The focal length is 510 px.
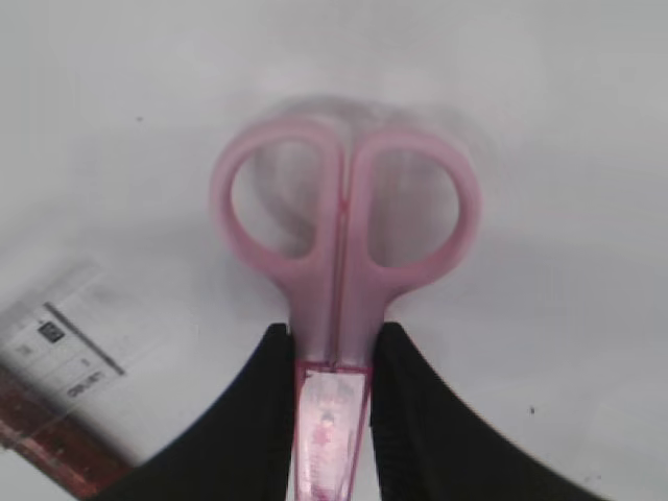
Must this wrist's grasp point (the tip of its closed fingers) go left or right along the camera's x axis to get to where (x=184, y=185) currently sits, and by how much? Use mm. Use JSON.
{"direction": "left", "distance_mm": 34}

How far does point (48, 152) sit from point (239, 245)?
4.7 cm

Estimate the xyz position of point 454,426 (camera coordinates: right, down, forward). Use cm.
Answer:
(1.7, 2.9, 7.6)

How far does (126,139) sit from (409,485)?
0.089 meters

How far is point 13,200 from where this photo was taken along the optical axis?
4.82 inches

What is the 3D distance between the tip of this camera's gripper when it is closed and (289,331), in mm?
10

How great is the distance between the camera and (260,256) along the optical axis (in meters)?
0.120

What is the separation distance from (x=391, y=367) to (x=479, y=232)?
41 mm

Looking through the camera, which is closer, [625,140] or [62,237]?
[625,140]

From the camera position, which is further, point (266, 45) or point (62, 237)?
point (62, 237)

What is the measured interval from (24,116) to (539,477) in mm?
119

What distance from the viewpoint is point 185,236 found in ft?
0.405

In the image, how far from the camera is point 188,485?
0.062 m

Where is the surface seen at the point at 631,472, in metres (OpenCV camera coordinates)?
(0.084, 0.068, 0.146)

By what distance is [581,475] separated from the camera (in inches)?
5.83

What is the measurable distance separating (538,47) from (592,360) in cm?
7.9

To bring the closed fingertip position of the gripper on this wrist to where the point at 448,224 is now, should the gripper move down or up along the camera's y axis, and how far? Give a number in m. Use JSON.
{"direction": "up", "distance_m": 0.027}

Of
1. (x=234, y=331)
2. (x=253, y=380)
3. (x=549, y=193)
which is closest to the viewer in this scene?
(x=253, y=380)

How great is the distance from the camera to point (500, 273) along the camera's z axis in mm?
122

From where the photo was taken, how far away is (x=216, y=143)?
11.2cm

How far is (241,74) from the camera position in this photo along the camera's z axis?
105 millimetres

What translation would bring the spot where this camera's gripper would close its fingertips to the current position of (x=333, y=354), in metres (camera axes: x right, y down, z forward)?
(0.000, 0.004, 0.001)

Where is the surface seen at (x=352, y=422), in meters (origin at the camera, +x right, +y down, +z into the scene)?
(0.004, 0.049, 0.131)

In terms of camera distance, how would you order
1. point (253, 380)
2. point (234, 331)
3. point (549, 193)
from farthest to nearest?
point (234, 331)
point (549, 193)
point (253, 380)

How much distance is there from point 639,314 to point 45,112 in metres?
0.144

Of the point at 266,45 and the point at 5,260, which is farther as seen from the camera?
the point at 5,260

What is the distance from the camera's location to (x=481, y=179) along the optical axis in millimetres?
112
